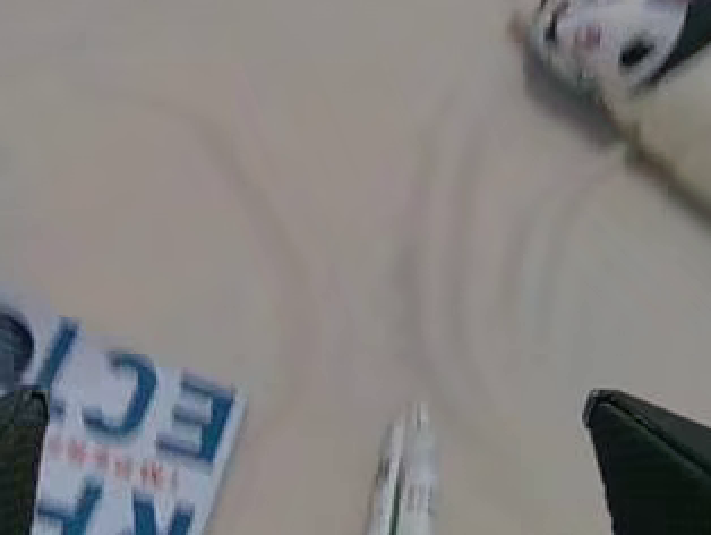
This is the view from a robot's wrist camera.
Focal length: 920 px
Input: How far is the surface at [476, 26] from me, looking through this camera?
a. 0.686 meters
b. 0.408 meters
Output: a. 0.686 meters
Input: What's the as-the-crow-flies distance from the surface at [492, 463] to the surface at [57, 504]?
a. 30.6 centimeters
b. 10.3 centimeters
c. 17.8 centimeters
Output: c. 17.8 centimeters
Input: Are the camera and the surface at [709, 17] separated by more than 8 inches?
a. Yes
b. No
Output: a. Yes
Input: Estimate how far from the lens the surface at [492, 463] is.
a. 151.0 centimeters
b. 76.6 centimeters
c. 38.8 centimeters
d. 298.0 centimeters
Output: c. 38.8 centimeters
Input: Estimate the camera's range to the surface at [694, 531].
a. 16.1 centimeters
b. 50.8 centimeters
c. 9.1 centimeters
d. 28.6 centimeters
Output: c. 9.1 centimeters
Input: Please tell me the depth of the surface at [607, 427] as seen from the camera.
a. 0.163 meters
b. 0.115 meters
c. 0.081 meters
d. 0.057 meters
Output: b. 0.115 meters
